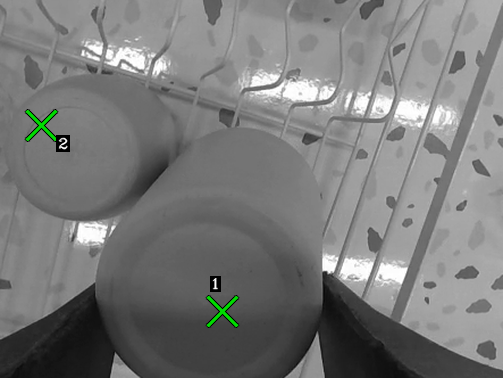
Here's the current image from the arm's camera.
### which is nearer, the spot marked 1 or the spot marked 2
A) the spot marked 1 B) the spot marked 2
A

